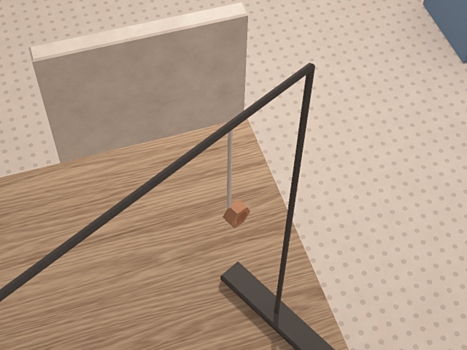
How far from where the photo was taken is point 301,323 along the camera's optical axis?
89.4 centimetres

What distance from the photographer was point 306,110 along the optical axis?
23.76 inches

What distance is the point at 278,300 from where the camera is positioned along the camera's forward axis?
871 mm

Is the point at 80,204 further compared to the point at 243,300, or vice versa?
the point at 80,204

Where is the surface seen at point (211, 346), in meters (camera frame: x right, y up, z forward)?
(-0.026, -0.198, 0.888)

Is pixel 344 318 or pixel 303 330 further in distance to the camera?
pixel 344 318

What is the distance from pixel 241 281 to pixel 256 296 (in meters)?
0.03

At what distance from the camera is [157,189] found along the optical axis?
39.97 inches

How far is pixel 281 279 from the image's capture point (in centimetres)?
83.2

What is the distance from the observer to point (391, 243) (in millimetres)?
1956

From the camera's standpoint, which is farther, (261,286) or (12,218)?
(12,218)

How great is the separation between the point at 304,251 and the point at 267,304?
0.09 meters

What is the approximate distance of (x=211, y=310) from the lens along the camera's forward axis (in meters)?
0.92

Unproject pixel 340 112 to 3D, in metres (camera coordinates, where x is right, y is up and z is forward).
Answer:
(0.306, 0.179, 2.206)

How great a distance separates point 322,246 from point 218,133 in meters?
1.46

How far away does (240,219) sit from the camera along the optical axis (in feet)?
2.06

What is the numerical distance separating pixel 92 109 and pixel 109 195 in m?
0.65
